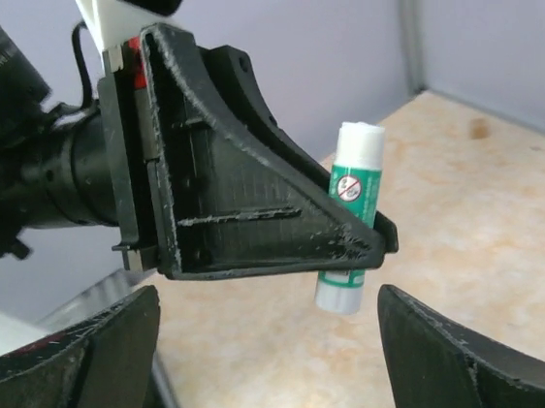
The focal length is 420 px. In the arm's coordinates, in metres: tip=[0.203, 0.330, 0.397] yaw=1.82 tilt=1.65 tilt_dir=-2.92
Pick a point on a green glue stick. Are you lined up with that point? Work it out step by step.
Green glue stick: at (360, 142)
Going straight down, the gripper lands: below the image
Offset right in the image ≈ 0.042 m
Offset up in the image ≈ 0.043 m
Image right, in the arm's axes = (cos(yaw), sin(yaw)) = (cos(1.82), sin(1.82)) = (-0.247, 0.969)
Image up, in the arm's axes = (-sin(yaw), cos(yaw)) = (-0.969, -0.247)
Move = offset right × image right + offset up × image up = 0.042 × (-0.247, 0.969) + 0.043 × (-0.969, -0.247) = (-0.052, 0.030) m
New position = tip + move = (0.203, 0.330) + (-0.052, 0.030) = (0.151, 0.360) m
Distance to move = √((-0.052)² + 0.030²) = 0.060 m
Lined up (within 0.02 m)? 0.060 ≥ 0.02, so no
